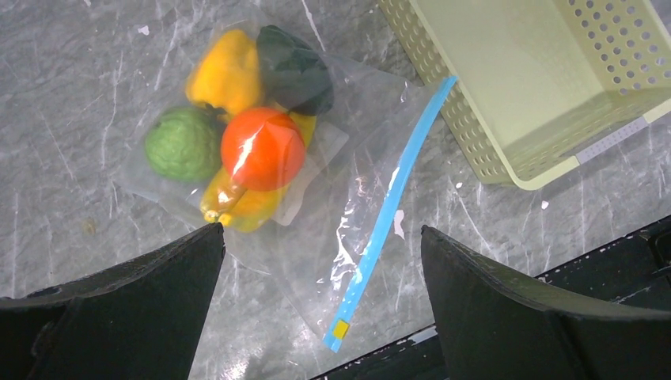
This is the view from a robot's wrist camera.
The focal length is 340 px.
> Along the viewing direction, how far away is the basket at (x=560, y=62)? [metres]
0.408 metres
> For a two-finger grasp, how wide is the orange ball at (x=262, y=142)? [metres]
0.072 metres
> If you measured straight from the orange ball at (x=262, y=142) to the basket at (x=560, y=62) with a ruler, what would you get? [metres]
0.372 metres
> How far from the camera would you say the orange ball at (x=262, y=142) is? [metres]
0.287 metres
